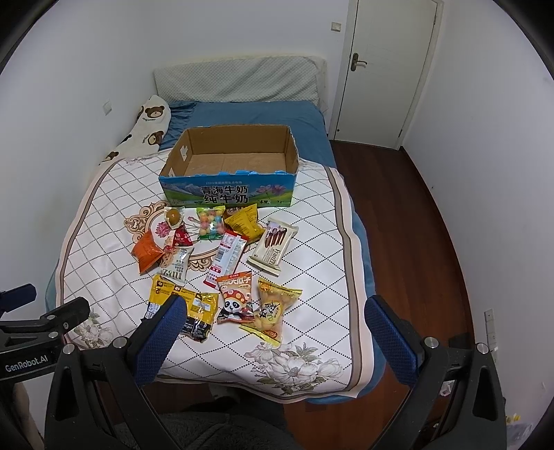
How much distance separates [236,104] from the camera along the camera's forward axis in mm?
1517

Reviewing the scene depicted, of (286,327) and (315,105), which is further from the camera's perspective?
(315,105)

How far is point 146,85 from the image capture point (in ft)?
4.067

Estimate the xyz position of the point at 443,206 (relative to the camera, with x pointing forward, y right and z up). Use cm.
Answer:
(140.3, 146.1, 23.0)

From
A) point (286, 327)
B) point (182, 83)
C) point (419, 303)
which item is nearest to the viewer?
point (286, 327)

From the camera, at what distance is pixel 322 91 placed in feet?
4.956

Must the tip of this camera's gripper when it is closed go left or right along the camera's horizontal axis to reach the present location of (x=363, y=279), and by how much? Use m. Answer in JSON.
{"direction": "right", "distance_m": 0.200}

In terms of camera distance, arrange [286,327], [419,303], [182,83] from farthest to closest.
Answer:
[182,83] → [419,303] → [286,327]

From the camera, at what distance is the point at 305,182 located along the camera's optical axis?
608mm

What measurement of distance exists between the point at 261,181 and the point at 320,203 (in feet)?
0.614

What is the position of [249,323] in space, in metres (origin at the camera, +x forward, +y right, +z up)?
(0.384, -0.046, -0.173)

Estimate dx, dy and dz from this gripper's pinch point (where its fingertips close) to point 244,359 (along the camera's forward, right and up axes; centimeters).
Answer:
(22.1, -5.7, -20.1)

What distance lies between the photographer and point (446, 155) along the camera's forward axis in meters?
1.254

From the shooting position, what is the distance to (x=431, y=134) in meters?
1.375

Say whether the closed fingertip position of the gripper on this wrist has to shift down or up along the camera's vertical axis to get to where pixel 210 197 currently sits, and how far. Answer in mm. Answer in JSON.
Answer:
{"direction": "up", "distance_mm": 121}

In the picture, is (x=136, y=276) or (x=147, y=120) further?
(x=147, y=120)

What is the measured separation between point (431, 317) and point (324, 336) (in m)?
1.208

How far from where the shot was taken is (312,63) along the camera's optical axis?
1.289 m

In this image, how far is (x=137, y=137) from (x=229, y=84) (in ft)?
2.823

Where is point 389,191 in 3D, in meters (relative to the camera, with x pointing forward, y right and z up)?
(1.592, 0.971, 0.352)

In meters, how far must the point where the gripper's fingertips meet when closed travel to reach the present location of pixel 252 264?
0.330

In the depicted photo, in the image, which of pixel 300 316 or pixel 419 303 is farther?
pixel 419 303

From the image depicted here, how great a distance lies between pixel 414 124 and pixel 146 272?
2345 mm

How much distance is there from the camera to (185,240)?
478mm

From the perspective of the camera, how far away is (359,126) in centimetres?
178.5

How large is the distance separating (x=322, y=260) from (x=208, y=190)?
0.301 meters

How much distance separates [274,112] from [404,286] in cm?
153.1
